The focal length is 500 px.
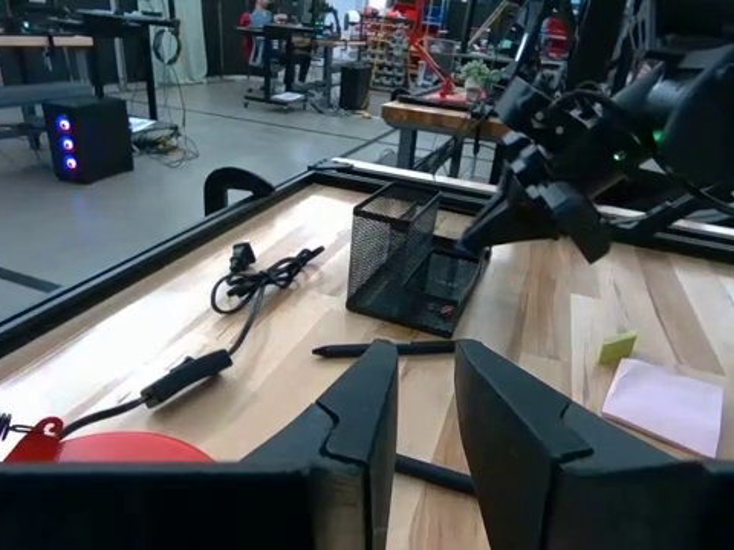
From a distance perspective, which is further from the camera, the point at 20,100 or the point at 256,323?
the point at 20,100

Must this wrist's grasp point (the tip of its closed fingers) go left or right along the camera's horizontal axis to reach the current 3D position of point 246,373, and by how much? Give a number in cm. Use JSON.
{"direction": "left", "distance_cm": 10.4}

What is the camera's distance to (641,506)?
0.136 feet

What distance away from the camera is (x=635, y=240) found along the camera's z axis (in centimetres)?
66.3

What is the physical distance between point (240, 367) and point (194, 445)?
8.1 cm

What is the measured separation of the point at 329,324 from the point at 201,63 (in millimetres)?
4883

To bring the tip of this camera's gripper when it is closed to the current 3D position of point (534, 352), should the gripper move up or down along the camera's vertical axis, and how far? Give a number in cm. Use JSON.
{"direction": "down", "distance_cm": 4.6}

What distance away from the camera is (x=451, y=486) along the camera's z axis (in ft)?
0.937

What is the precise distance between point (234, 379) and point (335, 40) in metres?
4.525

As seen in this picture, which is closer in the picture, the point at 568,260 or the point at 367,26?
the point at 568,260

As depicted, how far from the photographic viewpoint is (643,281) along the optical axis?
0.559 meters

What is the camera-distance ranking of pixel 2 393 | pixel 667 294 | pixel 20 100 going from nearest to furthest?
pixel 2 393 < pixel 667 294 < pixel 20 100

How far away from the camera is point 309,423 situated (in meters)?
0.069

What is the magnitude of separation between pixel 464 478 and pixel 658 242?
523 mm

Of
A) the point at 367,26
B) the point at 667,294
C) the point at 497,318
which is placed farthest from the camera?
the point at 367,26

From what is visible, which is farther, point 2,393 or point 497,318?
point 497,318

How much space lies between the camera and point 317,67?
487.4 cm

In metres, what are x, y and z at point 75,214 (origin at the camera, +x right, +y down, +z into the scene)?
(-1.530, -0.317, 2.657)

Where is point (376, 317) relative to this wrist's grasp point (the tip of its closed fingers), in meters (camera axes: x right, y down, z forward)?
(-0.005, 0.018, 0.346)

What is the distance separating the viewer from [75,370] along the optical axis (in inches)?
14.14

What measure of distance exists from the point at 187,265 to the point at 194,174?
3.070 m

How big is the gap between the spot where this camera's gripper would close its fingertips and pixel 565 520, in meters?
0.055

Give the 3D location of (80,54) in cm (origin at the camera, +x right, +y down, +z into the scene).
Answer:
(-194.2, -149.9, 342.9)

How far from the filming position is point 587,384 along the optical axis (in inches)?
14.85

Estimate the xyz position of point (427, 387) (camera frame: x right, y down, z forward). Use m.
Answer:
(0.045, 0.083, 0.364)

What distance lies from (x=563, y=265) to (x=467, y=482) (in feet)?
1.219

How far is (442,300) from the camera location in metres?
0.478
